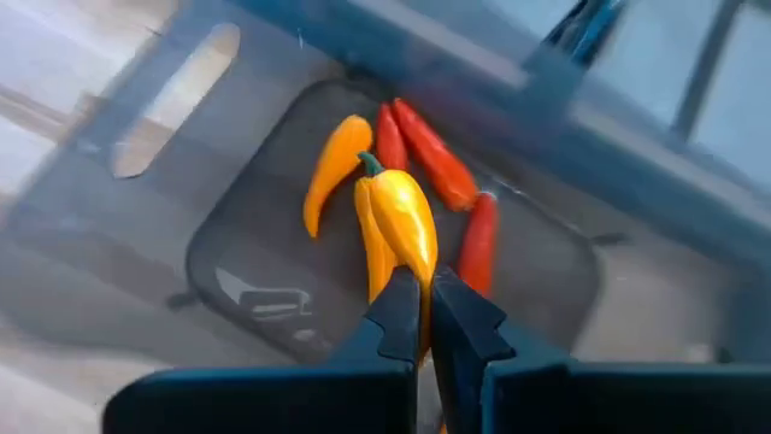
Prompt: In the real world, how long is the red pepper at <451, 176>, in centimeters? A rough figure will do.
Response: 6

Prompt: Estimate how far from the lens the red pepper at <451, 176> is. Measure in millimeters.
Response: 179

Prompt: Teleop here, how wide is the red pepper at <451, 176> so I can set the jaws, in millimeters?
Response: 14

